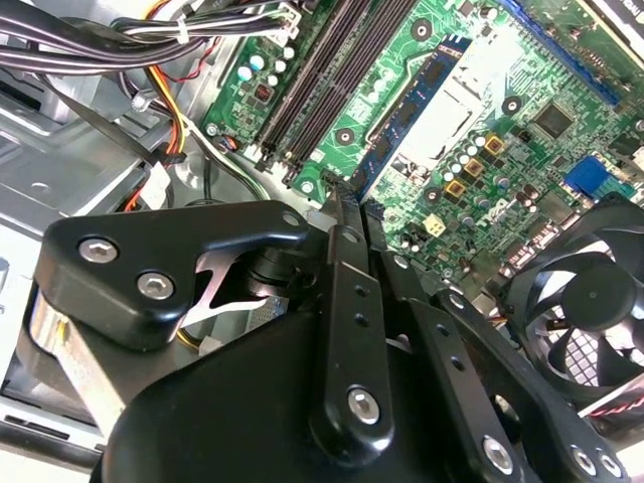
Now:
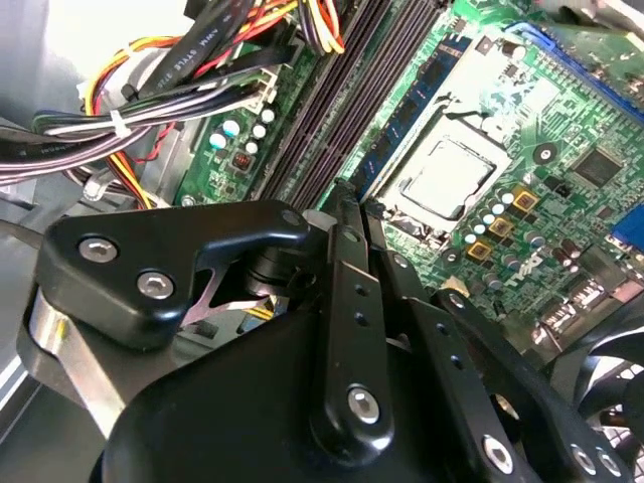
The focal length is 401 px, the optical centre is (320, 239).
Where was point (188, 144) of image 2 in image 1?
[216, 79]
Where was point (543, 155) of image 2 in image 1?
[510, 106]
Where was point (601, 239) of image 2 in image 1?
[556, 186]
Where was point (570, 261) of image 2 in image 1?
[530, 201]
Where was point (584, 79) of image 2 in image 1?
[543, 42]
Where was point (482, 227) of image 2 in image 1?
[458, 167]
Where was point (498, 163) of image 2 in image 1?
[474, 110]
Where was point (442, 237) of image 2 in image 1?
[425, 175]
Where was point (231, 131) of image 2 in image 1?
[257, 65]
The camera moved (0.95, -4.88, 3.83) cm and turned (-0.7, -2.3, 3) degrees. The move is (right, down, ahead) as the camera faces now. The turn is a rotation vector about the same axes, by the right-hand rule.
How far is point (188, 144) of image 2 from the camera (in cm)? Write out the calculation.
Match in image 1: (216, 79)
Lens distortion: small
Corrected for the turn = (216, 79) rotated by (0.7, 2.3, -3) degrees = (224, 80)
Disparity in y = 80 - 144 = -64 px
Pixels from centre = 80 - 239 = -159 px
Depth = (focal length * move down - pixels from centre * move ahead) / disparity = (401 * (-4.88) - (-159) * 3.83) / (-64) = (-1956.88 - (-608.97)) / (-64) = -1347.91 / (-64) = 21.1 cm
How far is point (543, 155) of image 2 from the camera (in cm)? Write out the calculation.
Match in image 1: (510, 106)
Lens distortion: small
Corrected for the turn = (510, 106) rotated by (0.7, 2.3, -3) degrees = (523, 87)
Disparity in y = 87 - 155 = -68 px
Pixels from centre = 87 - 239 = -152 px
Depth = (focal length * move down - pixels from centre * move ahead) / disparity = (401 * (-4.88) - (-152) * 3.83) / (-68) = (-1956.88 - (-582.16)) / (-68) = -1374.72 / (-68) = 20.2 cm
